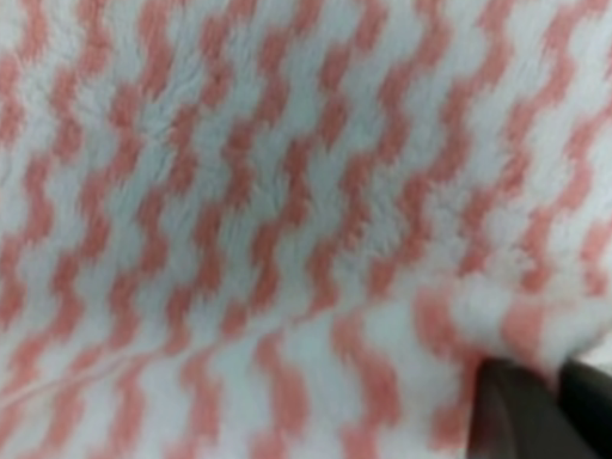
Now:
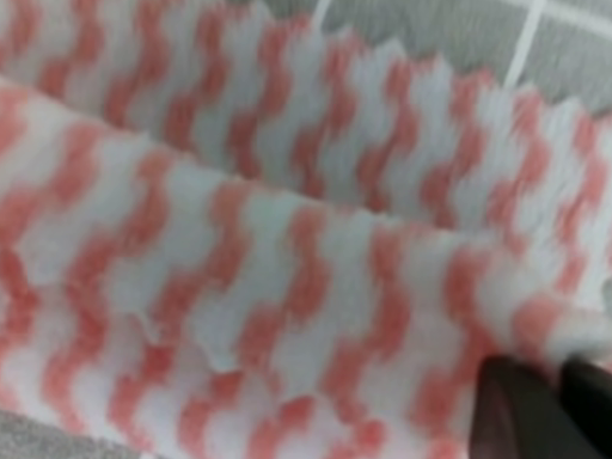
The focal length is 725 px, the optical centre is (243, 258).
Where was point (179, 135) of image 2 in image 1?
out of view
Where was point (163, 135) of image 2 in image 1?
out of view
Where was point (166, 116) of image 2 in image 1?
out of view
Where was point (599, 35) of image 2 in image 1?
out of view
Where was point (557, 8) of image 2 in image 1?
out of view
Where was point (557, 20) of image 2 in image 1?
out of view
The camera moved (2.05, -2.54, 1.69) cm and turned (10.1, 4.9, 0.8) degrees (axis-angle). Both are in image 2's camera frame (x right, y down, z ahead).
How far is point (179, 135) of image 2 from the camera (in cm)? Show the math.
Same point in image 1: out of view, so can't triangulate
Estimated depth ≈ 18.2 cm
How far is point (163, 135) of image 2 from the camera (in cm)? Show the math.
Same point in image 1: out of view, so can't triangulate
Estimated depth ≈ 18.2 cm
